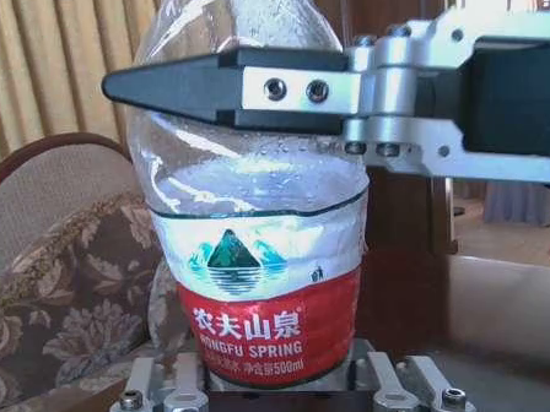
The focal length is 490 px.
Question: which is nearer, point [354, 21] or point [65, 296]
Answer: point [65, 296]

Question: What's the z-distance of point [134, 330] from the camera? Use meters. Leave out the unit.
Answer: 1.46

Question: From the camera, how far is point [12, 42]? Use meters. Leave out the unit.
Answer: 2.04

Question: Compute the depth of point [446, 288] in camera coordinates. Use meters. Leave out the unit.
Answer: 0.70

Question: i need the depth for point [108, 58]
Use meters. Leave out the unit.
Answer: 2.38

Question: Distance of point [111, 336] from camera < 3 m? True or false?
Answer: True

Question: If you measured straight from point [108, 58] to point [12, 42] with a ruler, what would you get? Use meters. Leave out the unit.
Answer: 0.45

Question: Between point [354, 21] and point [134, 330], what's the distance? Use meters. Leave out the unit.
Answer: 1.57

